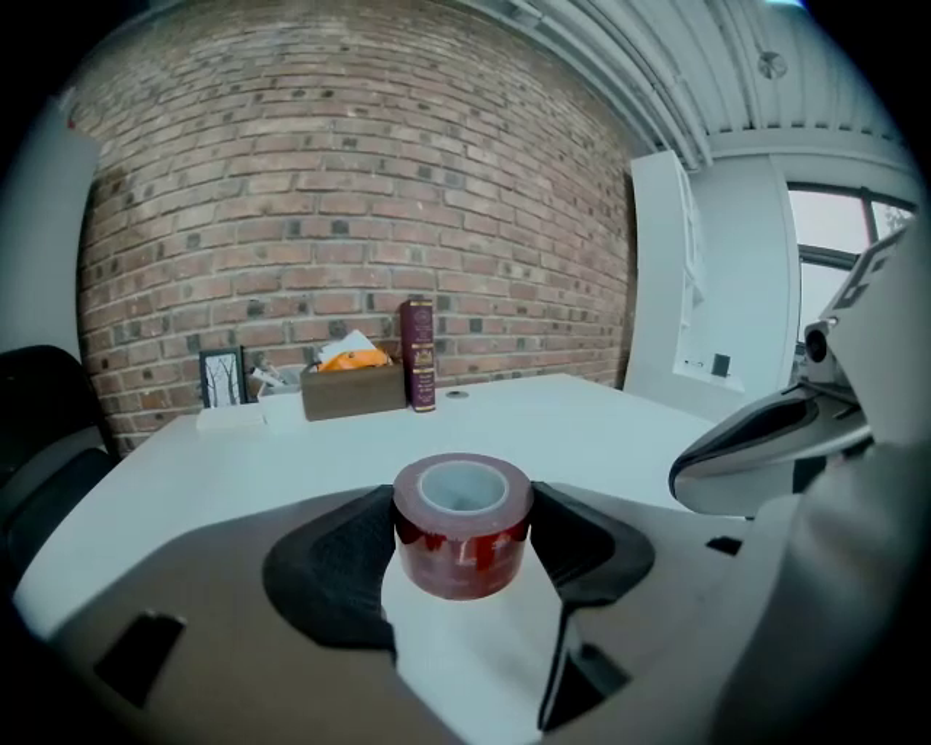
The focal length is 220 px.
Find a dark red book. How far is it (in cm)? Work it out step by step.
Pixel: (418, 354)
Edge pixels: (415, 298), (419, 410)
Size in the image = sqrt((419 - 415)^2 + (410 - 298)^2) = 112 px
True size: about 20.0 cm
Distance from the camera = focal length * true size / size in the image = 220 * 20.0 / 112 = 39.3 cm
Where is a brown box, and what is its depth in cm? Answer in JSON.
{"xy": [352, 389], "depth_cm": 35.9}
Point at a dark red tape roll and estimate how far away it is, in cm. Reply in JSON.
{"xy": [463, 526], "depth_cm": 7.0}
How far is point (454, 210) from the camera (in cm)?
47.8
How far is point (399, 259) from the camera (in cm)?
45.2
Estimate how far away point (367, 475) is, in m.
0.24
